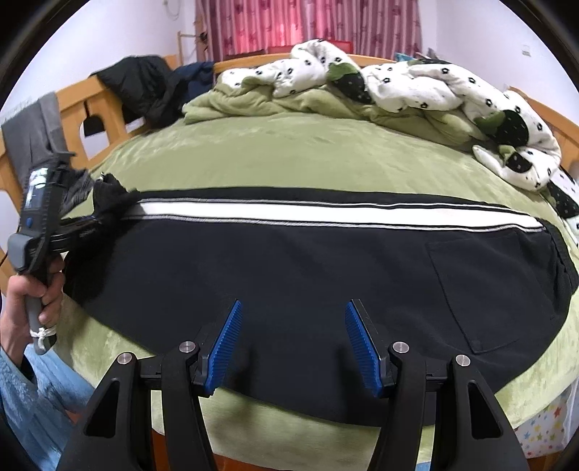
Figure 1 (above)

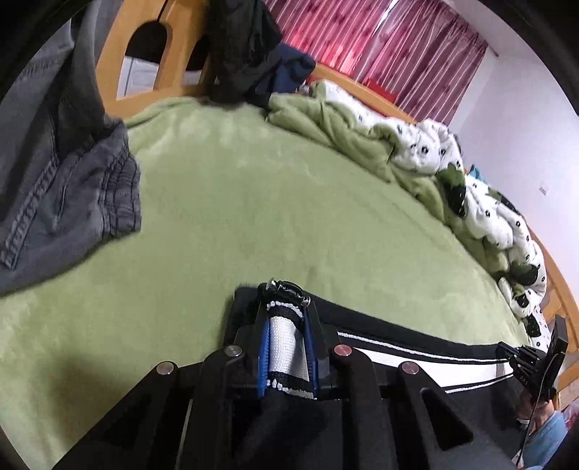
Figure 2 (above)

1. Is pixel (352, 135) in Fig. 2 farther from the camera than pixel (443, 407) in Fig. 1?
yep
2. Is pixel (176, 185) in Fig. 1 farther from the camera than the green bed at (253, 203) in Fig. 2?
yep
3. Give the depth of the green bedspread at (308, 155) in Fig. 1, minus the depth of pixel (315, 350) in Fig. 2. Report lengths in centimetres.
35.8
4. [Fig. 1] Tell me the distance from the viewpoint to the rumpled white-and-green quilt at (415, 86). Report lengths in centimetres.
45.4
